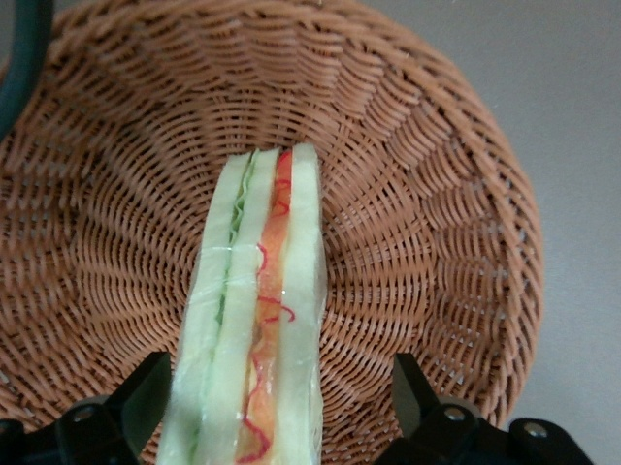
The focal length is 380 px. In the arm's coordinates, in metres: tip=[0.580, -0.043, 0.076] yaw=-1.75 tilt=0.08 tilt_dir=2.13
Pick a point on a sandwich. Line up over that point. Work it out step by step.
Sandwich: pixel (255, 320)
Going straight down, the gripper lands at: (285, 357)
Offset right in the image ≈ -0.008 m
Offset up in the image ≈ 0.027 m
Image right, in the arm's axes = (cos(yaw), sin(yaw)) = (cos(-1.75), sin(-1.75)) = (-0.178, -0.984)
Image up, in the arm's axes = (-sin(yaw), cos(yaw)) = (0.984, -0.178)
Move = offset right × image right + offset up × image up = -0.008 × (-0.178, -0.984) + 0.027 × (0.984, -0.178) = (0.028, 0.003) m
New position = tip + move = (0.580, -0.043) + (0.028, 0.003) = (0.608, -0.040) m
Length of the move = √(0.028² + 0.003²) = 0.028 m
Lined up to begin with (within 0.02 m)? 0.028 ≥ 0.02, so no
